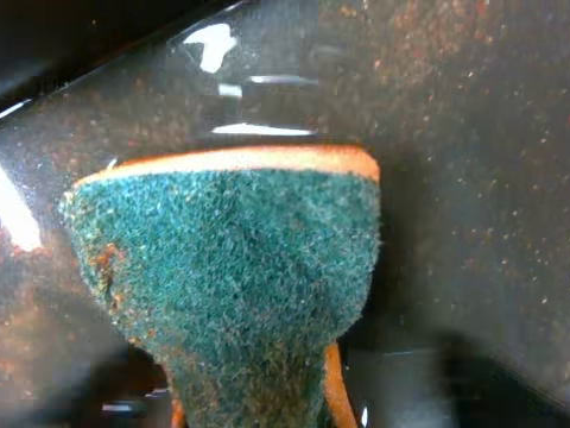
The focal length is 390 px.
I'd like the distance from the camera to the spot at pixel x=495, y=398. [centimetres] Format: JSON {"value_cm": 6.5}
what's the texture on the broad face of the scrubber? rough, fibrous scouring pad
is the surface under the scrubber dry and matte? no, it's shiny with bright reflections
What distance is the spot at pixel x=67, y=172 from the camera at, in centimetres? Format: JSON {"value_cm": 9.4}
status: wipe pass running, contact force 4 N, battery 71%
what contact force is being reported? 4 N
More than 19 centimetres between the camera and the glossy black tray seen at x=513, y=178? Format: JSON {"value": false}
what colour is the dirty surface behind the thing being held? It's dark, close to black, with brownish-red grime on it.
